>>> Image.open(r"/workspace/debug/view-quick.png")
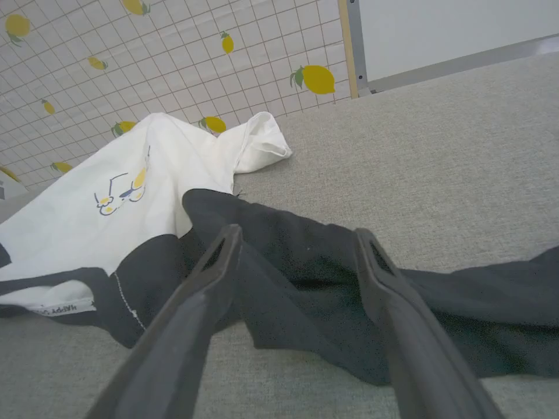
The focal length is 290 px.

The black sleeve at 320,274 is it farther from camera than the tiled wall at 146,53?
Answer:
No
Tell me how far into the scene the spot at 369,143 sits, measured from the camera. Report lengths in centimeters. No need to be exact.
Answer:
26 centimetres
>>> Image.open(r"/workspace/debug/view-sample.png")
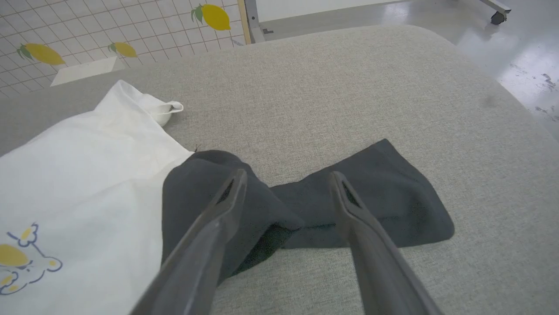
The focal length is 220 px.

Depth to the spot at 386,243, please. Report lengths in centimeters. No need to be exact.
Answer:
7 centimetres
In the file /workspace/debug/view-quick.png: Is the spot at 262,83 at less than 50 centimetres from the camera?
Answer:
No
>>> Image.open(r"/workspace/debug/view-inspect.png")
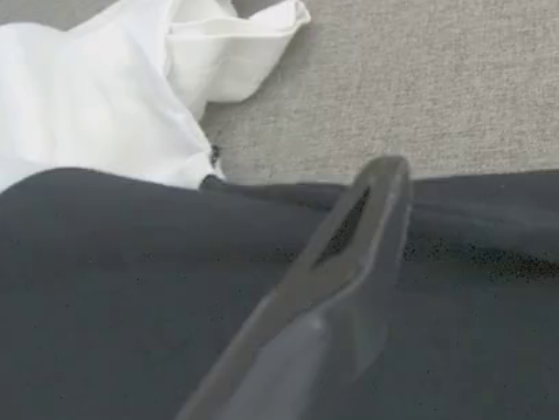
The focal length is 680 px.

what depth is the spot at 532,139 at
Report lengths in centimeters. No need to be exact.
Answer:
18 centimetres
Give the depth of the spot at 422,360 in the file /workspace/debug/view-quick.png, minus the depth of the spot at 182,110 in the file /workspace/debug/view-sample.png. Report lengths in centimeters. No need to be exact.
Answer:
-19 centimetres
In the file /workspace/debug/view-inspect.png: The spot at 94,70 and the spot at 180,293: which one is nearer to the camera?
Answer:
The spot at 180,293
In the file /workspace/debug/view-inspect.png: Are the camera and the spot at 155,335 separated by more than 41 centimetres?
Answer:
No
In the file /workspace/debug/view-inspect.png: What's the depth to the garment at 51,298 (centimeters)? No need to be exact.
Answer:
22 centimetres
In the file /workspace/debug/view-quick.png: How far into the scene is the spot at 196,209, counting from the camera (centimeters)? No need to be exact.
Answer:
21 centimetres
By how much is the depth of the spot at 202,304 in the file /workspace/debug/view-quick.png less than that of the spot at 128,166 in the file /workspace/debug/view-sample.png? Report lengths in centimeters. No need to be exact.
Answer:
13 centimetres
